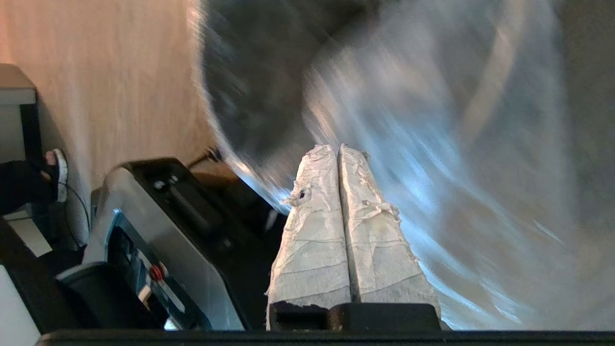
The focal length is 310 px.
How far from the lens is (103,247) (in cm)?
57.6

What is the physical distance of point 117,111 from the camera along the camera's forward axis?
0.957 metres

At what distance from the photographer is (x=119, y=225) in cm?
50.6

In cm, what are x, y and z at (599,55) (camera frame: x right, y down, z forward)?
(29.8, -12.2, 31.6)

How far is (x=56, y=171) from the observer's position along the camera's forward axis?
135.7cm

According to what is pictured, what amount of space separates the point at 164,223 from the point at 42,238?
4.592 ft

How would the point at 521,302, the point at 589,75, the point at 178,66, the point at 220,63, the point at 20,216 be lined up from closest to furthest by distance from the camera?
the point at 220,63 → the point at 589,75 → the point at 521,302 → the point at 178,66 → the point at 20,216

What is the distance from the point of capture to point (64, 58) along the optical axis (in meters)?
1.089

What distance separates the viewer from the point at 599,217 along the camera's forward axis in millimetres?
344

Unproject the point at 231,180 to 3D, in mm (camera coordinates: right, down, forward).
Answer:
(-136, 11, 547)

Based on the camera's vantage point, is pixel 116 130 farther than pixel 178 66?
Yes

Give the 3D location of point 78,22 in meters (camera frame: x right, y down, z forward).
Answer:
(-0.724, -0.476, 0.964)

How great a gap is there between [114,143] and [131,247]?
66.9 cm

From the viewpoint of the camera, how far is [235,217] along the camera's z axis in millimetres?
457

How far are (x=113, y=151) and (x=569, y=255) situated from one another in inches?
47.00

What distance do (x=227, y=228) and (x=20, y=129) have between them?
1503 mm

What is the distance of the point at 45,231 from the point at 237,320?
1.554 metres

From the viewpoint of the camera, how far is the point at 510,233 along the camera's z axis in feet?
1.308

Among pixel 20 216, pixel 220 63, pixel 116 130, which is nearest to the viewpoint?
pixel 220 63

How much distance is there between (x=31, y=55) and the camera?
1.257m

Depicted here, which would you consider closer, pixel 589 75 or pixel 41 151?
pixel 589 75

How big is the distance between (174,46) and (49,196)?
3.812 feet

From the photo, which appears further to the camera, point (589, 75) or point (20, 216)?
point (20, 216)
